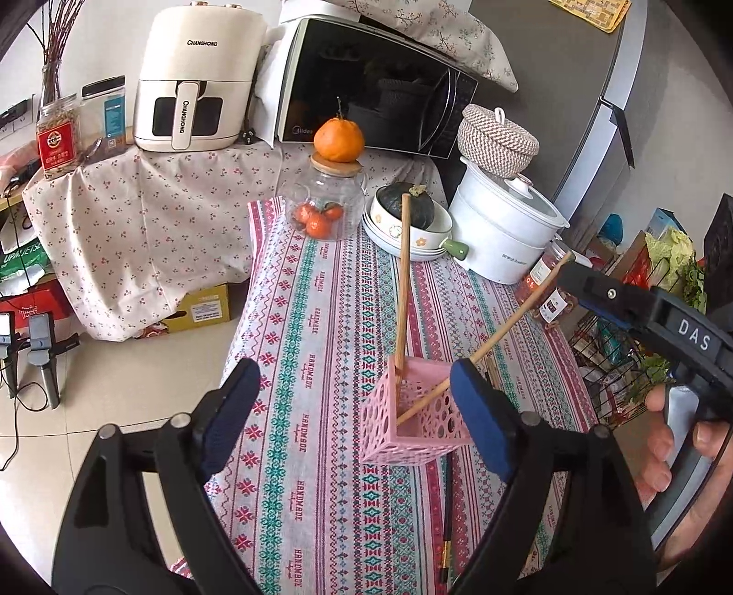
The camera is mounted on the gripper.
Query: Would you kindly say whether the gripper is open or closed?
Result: It is open
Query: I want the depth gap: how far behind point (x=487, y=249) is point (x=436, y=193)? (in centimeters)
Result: 26.4 cm
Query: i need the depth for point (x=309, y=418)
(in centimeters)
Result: 25.7 cm
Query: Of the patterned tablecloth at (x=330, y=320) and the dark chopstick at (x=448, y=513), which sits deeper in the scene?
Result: The patterned tablecloth
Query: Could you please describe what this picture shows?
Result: A gripper reaches over a table with a colourful patterned cloth, where a pink perforated holder contains wooden sticks, with a glass jar, bowls, a white pot, a microwave and an air fryer behind it.
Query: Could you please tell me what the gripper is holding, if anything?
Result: Nothing
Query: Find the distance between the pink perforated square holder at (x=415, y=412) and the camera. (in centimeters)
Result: 22.4 cm
